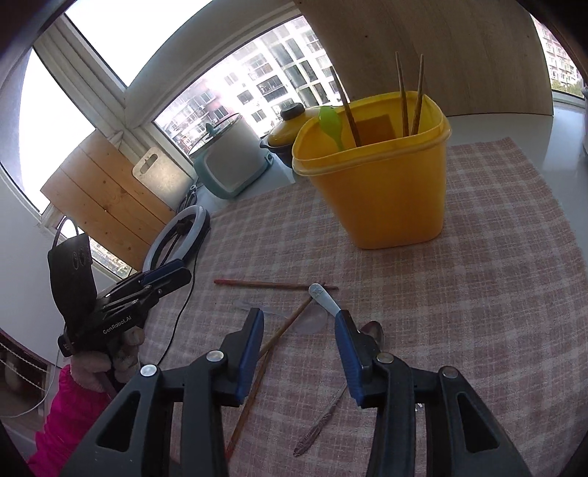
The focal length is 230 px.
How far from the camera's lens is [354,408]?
173mm

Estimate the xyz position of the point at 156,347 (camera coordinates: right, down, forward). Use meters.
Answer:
(-0.281, 0.186, 0.365)

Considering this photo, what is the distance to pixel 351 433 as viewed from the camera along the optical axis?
158 millimetres

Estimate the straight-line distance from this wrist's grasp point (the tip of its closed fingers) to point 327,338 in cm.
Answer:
11.7

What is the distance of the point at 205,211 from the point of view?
20.65 inches

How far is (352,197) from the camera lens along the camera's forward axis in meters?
0.189

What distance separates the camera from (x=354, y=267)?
0.860ft

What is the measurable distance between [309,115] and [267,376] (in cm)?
43.0

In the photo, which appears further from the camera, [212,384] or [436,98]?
[436,98]

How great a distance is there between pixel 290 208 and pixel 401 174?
9.80 inches

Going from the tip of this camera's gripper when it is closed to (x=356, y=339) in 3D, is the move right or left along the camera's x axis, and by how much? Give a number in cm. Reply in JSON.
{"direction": "right", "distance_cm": 2.5}

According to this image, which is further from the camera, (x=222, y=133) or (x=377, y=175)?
(x=222, y=133)

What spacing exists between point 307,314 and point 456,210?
8.93 inches

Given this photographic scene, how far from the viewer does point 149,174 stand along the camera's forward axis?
59.2cm

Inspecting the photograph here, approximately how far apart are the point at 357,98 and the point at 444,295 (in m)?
0.403

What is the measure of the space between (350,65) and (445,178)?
0.335 m

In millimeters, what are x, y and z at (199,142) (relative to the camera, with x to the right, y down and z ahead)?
(-246, -288, 489)

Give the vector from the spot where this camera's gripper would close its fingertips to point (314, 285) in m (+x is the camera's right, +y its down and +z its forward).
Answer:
(0.021, 0.000, 0.139)

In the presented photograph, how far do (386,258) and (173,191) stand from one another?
0.716m

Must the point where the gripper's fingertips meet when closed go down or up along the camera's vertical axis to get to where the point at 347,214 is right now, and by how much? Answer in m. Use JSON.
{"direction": "up", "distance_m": 0.076}

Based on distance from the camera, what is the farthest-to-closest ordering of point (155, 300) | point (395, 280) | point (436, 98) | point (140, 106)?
point (140, 106) → point (436, 98) → point (395, 280) → point (155, 300)

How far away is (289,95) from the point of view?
1.641 feet

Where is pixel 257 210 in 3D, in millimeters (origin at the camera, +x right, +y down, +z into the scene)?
(-76, -89, 435)

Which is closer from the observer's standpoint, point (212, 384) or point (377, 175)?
point (212, 384)

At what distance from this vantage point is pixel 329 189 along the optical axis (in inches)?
7.37

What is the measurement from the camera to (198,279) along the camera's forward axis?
1.342ft

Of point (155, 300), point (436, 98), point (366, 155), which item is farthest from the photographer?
point (436, 98)
